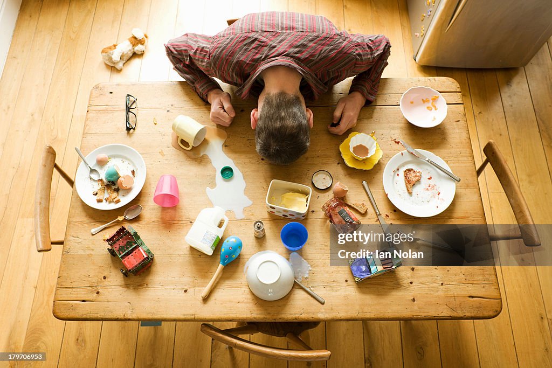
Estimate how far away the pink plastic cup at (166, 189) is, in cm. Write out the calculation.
Endpoints: (166, 174), (166, 207)
True size ≈ 11.5 cm
Size in pixels = 207 - 174 = 33 px
Focal length ≈ 360 px
Distance = focal length × true size / size in pixels = 360 × 11.5 / 33 = 125.5 cm
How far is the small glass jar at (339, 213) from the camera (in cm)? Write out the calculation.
Endpoints: (328, 199), (354, 231)
True size ≈ 13.7 cm
Size in pixels = √((354 - 328)² + (231 - 199)²) = 41 px
Distance = focal length × true size / size in pixels = 360 × 13.7 / 41 = 120.3 cm
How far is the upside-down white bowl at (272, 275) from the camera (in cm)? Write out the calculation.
Endpoints: (244, 275), (294, 275)
True size ≈ 15.4 cm
Size in pixels = 294 - 244 = 50 px
Distance = focal length × true size / size in pixels = 360 × 15.4 / 50 = 110.9 cm
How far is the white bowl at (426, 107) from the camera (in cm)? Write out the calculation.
Endpoints: (399, 107), (447, 107)
True size ≈ 18.4 cm
Size in pixels = 447 - 399 = 48 px
Distance = focal length × true size / size in pixels = 360 × 18.4 / 48 = 138.0 cm
